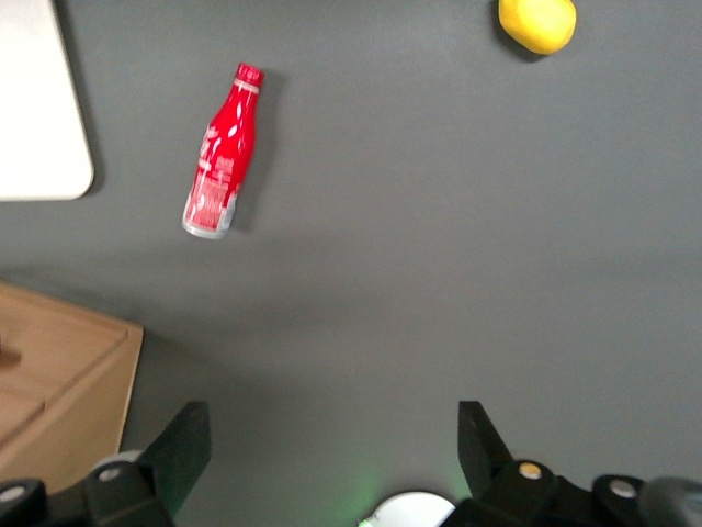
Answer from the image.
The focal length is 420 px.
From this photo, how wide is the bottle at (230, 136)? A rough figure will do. Just about 2in.
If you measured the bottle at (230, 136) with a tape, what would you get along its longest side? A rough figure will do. It comes to about 7in.
